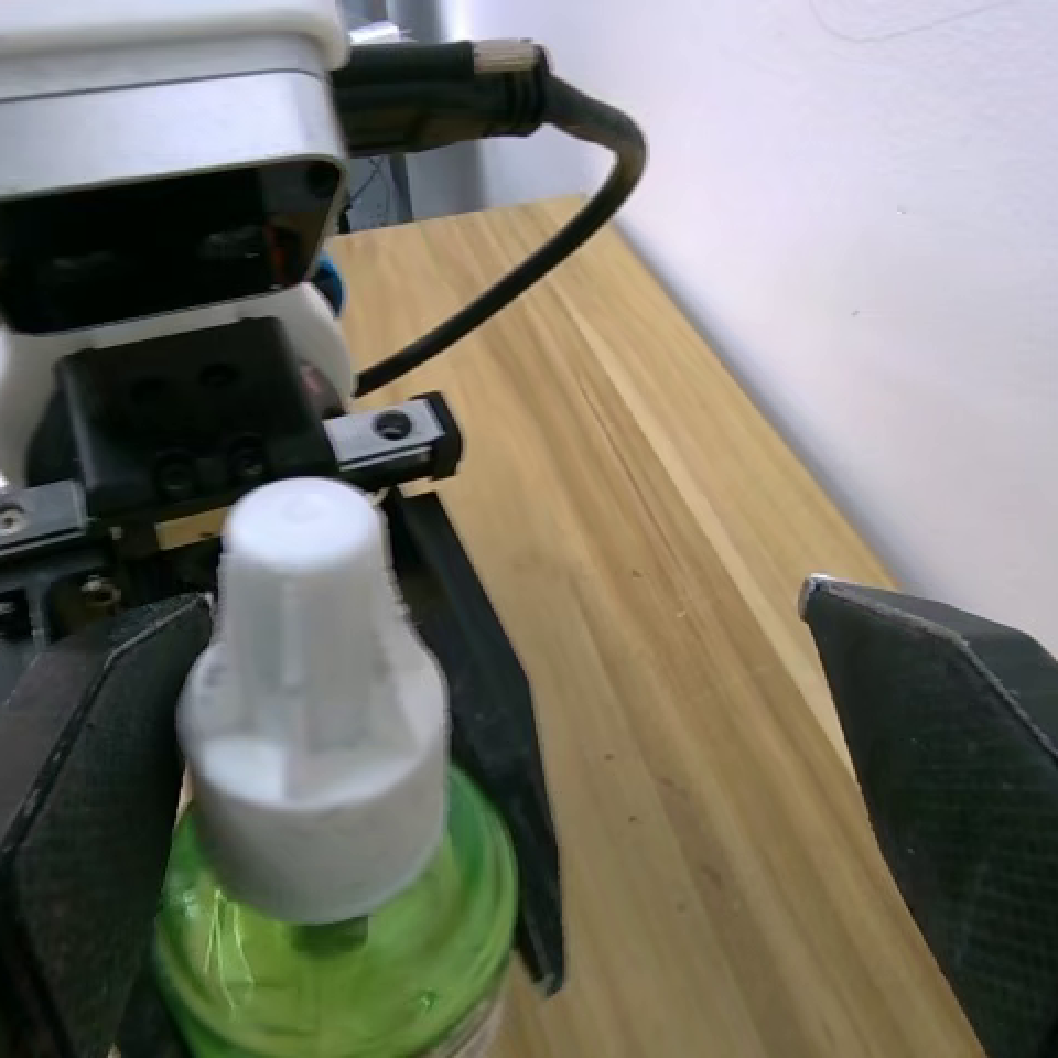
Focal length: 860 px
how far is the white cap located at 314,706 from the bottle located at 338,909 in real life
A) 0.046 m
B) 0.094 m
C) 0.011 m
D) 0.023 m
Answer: D
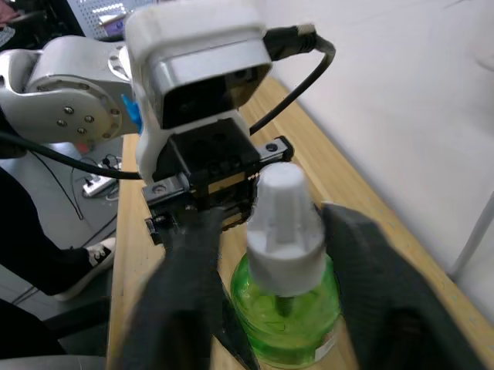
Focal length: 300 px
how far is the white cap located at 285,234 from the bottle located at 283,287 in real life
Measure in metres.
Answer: 0.020 m.
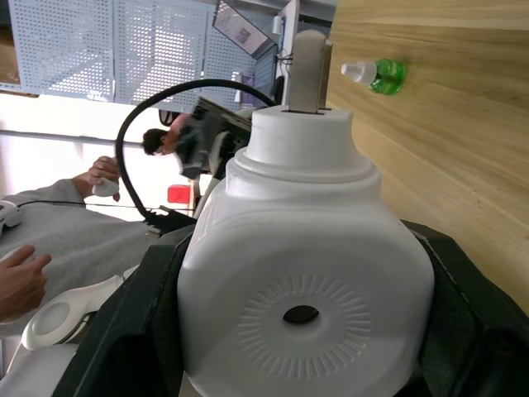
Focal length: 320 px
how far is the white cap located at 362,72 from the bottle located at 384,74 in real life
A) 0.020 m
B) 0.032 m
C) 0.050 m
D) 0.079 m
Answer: B
